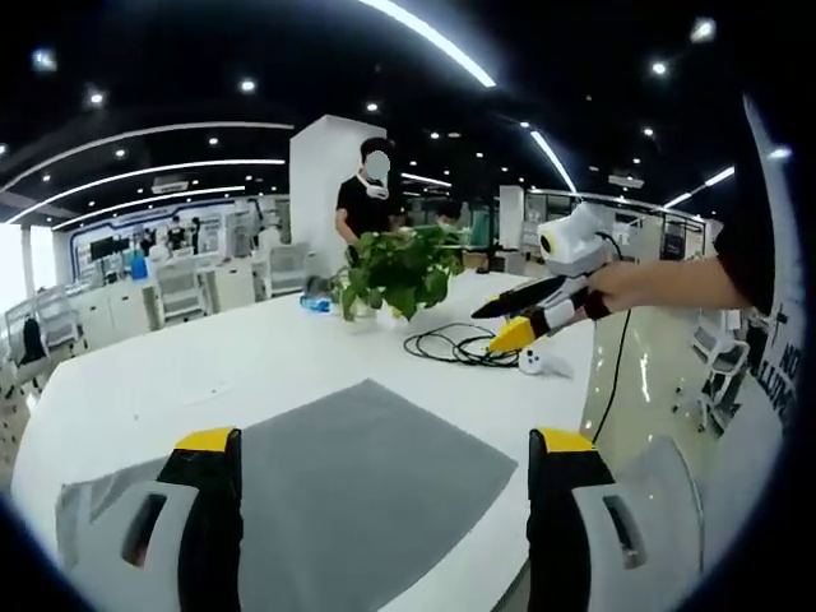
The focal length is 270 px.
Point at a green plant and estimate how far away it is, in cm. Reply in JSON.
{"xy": [403, 268], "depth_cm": 68.9}
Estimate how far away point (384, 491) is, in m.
0.29
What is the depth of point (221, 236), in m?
3.06
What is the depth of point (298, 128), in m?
3.26
